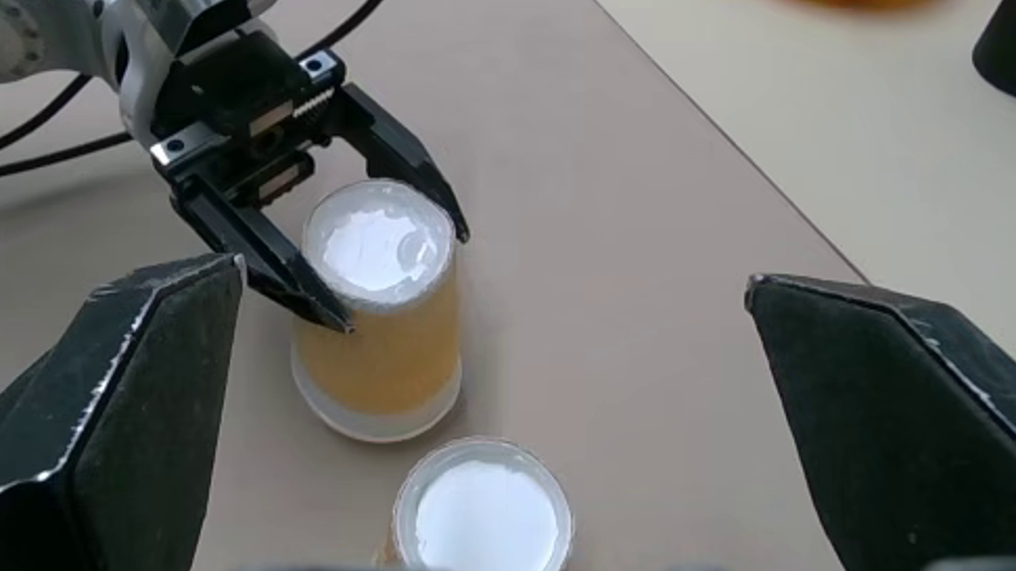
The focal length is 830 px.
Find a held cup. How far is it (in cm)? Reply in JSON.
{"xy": [377, 306], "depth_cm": 27.4}
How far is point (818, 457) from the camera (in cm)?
8.7
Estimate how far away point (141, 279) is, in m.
0.08
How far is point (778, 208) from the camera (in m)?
0.43
